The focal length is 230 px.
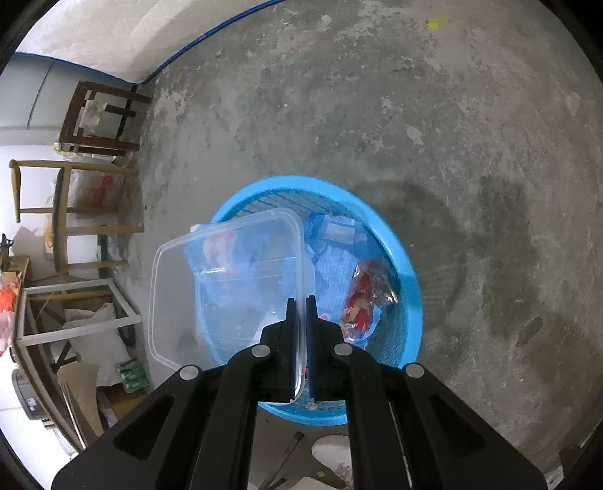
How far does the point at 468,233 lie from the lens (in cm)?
27.8

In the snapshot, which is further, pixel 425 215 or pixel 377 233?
pixel 425 215

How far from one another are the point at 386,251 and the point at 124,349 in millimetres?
1701

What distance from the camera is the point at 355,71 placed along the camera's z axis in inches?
13.38

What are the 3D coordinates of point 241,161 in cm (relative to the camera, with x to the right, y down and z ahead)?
(-13.4, -20.3, 49.1)

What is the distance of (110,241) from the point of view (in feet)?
3.63

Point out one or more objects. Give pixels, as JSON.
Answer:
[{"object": "clear plastic container", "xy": [226, 287]}]

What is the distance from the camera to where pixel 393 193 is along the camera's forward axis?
1.098 ft

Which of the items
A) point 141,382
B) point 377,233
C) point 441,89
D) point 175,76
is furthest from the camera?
point 141,382

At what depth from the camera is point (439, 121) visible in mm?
281

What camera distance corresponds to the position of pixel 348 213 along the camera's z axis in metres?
0.16

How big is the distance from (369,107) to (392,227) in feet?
0.70

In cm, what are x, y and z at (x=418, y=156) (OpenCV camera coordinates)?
(18.7, -14.6, 30.8)

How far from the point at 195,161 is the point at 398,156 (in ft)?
1.76

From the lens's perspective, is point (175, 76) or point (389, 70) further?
point (175, 76)

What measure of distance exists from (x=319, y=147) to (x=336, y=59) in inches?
8.49

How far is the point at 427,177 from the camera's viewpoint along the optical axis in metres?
0.30

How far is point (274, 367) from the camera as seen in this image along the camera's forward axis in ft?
0.25
